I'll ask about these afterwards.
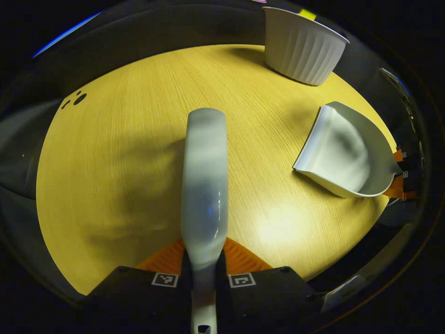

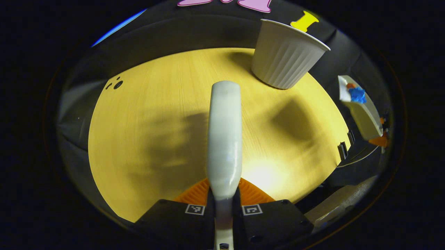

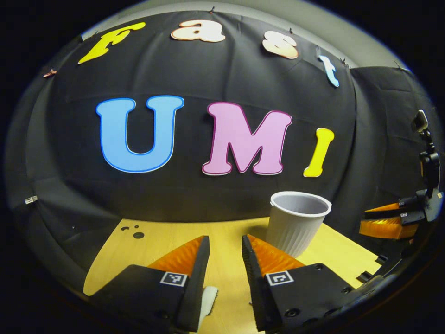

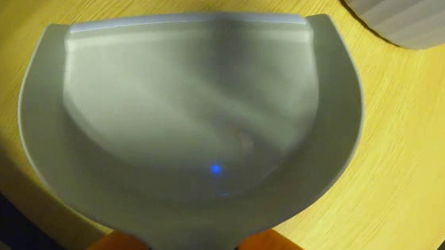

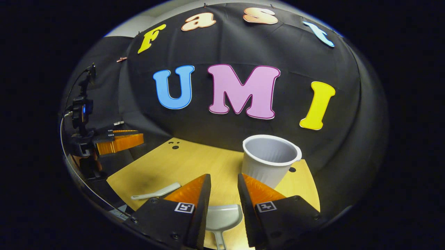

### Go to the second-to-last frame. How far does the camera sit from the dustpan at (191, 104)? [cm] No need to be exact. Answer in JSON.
{"value_cm": 17}

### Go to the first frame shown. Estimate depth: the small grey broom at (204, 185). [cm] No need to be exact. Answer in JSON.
{"value_cm": 10}

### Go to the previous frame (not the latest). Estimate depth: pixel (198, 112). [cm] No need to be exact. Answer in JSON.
{"value_cm": 17}

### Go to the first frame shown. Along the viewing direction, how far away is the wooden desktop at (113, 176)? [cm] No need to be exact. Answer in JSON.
{"value_cm": 14}

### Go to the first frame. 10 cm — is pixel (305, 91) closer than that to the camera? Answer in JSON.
{"value": false}

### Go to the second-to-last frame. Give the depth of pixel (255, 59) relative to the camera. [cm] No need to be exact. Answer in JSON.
{"value_cm": 17}

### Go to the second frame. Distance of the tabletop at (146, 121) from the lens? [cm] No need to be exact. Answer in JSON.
{"value_cm": 18}

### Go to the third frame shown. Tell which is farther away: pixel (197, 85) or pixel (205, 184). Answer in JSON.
{"value": "pixel (205, 184)"}

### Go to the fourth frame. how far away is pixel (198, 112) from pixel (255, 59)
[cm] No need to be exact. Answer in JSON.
{"value_cm": 6}

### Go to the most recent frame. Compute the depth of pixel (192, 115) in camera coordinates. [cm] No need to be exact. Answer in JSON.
{"value_cm": 70}

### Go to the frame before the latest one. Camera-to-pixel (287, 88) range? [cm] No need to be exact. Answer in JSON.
{"value_cm": 17}

